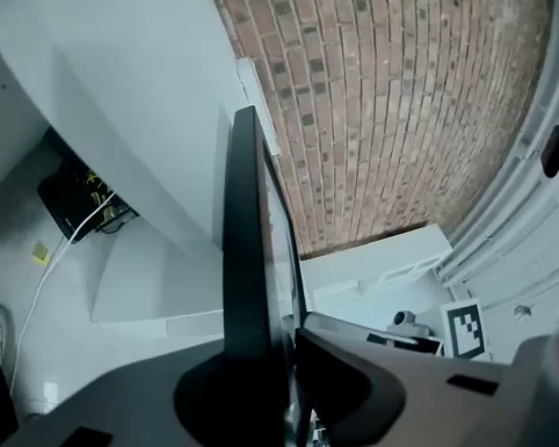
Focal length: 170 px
viewer distance to point [440, 280] - 1.818m
point [302, 249] vs point [333, 284] closest - Point [333, 284]
point [401, 233] z distance from camera - 1.313m
viewer distance to point [358, 161] - 0.754m
measured depth of point [416, 143] - 0.685m
camera range to point [277, 130] - 0.608m
direct distance point [333, 284]–point [358, 161] - 0.783m
